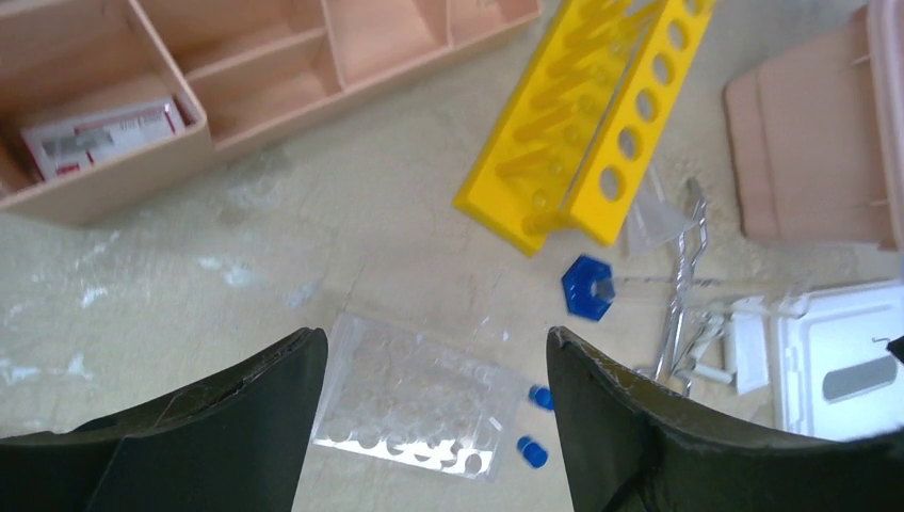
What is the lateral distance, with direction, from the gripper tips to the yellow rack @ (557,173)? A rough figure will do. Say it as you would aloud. Right by nine centimetres
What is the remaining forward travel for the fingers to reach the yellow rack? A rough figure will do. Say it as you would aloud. Twenty-one centimetres
